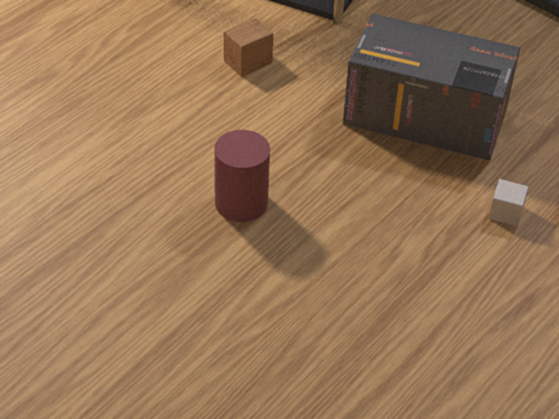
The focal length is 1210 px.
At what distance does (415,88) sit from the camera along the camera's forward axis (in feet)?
3.217

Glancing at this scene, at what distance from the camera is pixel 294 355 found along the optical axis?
860mm

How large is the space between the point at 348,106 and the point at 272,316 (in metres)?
0.221

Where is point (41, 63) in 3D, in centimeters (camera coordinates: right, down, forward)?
(-21.2, -13.0, 107.7)

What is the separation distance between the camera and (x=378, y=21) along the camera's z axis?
102.3cm

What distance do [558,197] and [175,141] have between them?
317mm

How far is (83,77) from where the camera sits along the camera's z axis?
41.96 inches

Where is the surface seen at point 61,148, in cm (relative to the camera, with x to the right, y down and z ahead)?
(-18.0, -5.0, 100.1)

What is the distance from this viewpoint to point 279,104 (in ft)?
3.442

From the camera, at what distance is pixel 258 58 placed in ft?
3.518

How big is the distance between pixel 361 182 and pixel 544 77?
22.2 centimetres

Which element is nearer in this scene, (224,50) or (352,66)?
(352,66)

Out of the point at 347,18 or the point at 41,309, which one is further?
the point at 347,18

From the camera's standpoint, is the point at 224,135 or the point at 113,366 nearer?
the point at 113,366

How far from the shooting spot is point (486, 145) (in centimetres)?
99.7

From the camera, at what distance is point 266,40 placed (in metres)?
1.064

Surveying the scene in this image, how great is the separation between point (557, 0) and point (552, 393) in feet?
1.475
